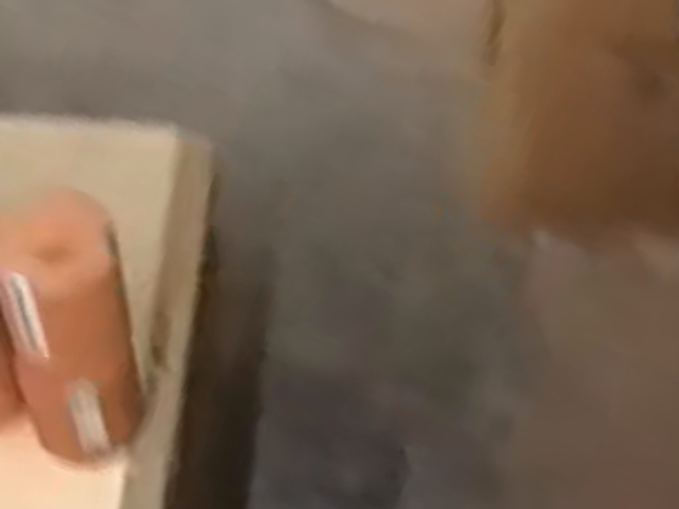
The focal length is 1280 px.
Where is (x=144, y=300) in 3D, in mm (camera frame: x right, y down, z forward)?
(-149, 35, 968)

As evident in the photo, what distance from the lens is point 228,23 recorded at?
1878mm

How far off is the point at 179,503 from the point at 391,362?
1.204 ft

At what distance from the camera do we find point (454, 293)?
4.843 feet

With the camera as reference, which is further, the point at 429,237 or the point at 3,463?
the point at 429,237

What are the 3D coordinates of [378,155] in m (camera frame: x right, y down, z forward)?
(0.046, -0.119, 1.534)

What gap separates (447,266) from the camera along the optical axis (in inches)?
58.52

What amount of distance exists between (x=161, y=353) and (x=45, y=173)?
177 millimetres

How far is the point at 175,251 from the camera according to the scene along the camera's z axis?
1.00 metres

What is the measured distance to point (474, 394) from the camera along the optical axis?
4.666 feet

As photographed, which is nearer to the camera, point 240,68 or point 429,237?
point 429,237

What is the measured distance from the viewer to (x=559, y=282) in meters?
1.42

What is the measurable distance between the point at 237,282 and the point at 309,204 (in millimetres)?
190

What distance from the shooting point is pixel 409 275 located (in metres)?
1.50

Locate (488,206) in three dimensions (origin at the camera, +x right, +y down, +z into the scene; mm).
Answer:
(169, -55, 1469)

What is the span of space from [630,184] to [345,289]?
1.230ft

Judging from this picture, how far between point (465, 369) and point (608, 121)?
0.33 meters

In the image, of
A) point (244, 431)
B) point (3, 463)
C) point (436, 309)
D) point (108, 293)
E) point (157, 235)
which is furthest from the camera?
point (436, 309)

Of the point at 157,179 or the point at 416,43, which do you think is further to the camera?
the point at 416,43

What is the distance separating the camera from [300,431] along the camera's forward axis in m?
1.34

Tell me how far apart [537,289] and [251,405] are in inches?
13.87

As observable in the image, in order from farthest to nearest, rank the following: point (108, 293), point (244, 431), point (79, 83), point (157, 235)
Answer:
1. point (79, 83)
2. point (244, 431)
3. point (157, 235)
4. point (108, 293)

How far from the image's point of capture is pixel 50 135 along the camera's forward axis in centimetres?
101.6
